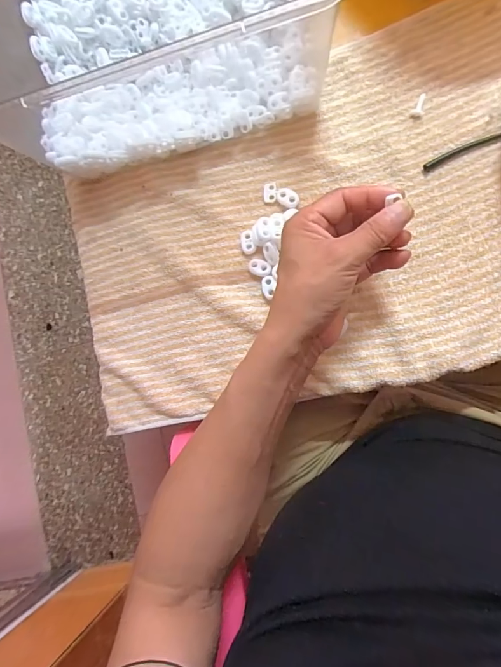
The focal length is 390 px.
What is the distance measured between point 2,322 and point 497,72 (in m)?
1.240

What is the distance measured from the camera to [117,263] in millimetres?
402

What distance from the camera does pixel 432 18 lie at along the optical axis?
0.358m

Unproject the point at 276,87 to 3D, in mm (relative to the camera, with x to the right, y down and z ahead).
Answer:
(24, -225, 358)

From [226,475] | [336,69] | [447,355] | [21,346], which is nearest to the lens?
[226,475]

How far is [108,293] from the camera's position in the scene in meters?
0.400

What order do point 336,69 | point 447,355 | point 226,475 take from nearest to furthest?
point 226,475
point 447,355
point 336,69

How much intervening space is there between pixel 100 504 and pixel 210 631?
69.5 cm

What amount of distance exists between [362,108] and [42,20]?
1.084ft

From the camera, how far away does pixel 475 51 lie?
352 millimetres

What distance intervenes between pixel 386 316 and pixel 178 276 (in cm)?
19.7

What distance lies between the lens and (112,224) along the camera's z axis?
1.340 feet

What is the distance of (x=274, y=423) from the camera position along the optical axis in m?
0.305

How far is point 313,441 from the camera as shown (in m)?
0.405

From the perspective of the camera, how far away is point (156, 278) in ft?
1.279

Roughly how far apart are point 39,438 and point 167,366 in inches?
28.25

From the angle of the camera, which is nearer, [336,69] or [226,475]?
[226,475]

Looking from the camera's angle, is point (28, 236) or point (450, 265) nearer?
point (450, 265)

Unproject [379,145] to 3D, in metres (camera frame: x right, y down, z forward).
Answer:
(0.118, -0.172, 0.359)

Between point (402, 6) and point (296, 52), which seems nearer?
point (296, 52)

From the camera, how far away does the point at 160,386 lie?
376 millimetres

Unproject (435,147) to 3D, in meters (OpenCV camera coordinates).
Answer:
(0.166, -0.167, 0.349)

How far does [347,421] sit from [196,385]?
16.5 cm
